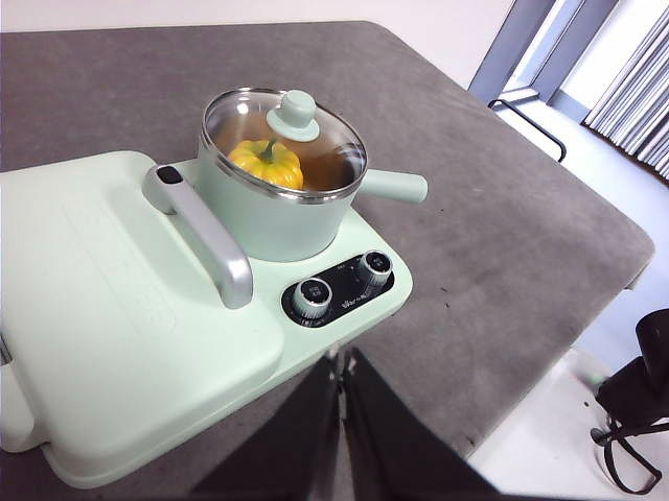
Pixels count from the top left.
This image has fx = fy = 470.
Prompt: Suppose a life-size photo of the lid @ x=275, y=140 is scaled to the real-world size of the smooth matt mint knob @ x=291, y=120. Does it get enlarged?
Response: no

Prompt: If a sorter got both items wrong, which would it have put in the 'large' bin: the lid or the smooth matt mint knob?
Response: the smooth matt mint knob

